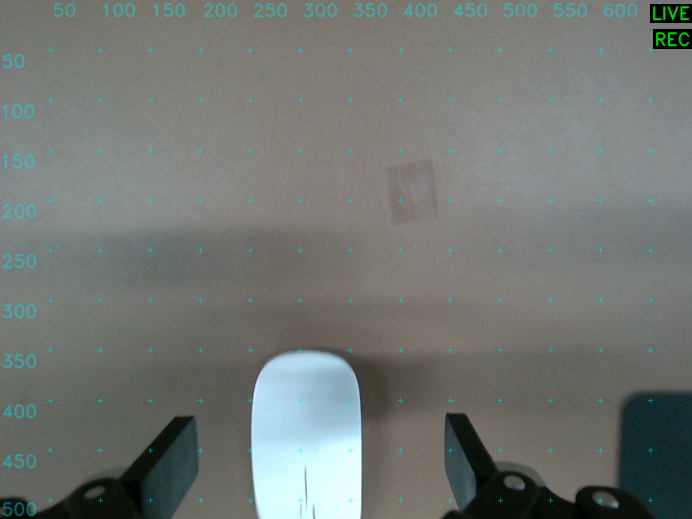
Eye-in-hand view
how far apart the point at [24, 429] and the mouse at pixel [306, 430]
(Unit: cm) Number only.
17.1
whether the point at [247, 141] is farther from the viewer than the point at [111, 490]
Yes
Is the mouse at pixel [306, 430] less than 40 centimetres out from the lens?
Yes
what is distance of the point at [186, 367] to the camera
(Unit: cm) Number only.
23.6
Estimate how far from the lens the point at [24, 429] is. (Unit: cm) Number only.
24.6
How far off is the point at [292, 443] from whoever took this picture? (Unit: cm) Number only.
22.4
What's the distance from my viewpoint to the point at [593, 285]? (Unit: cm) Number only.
21.7
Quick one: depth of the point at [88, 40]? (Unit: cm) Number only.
21.4
